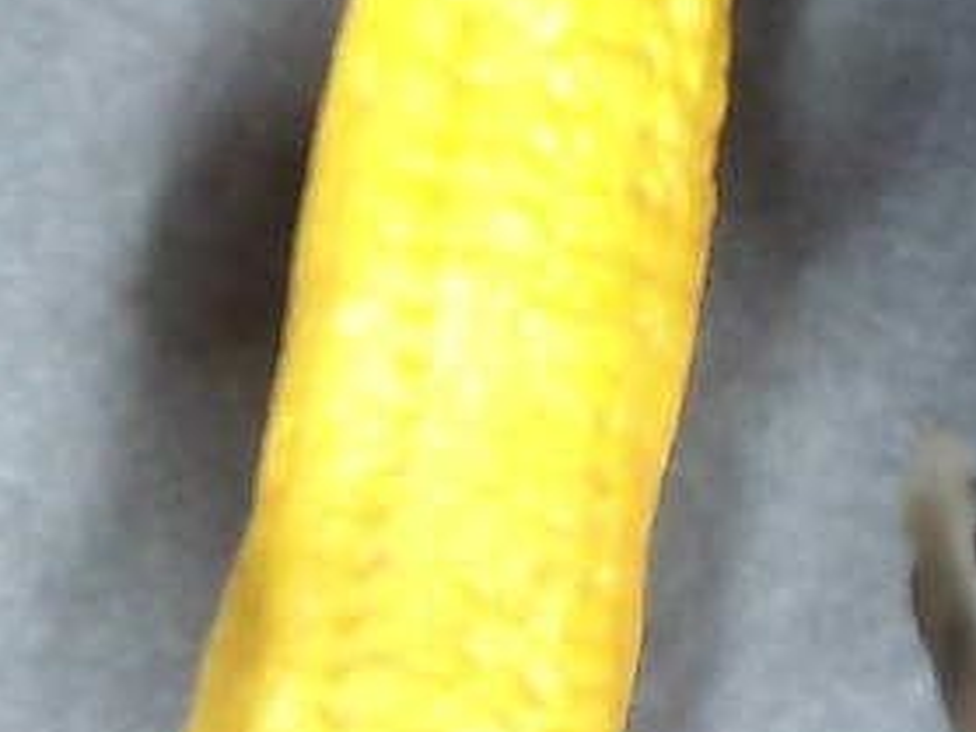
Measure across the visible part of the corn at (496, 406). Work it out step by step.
Real size ~ 3.3 cm
Edges: (279, 372), (670, 434)
Apparent size = sqrt((670 - 279)**2 + (434 - 372)**2) = 396 px
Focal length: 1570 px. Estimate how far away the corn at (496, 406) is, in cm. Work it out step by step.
Depth = focal length * real size / apparent size = 1570 * 3.3 / 396 = 13.1 cm
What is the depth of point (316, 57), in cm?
15.7
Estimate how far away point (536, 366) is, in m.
0.125
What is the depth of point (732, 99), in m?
0.156
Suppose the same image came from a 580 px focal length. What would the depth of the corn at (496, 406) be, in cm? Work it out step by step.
Depth = focal length * real size / apparent size = 580 * 3.3 / 396 = 4.8 cm
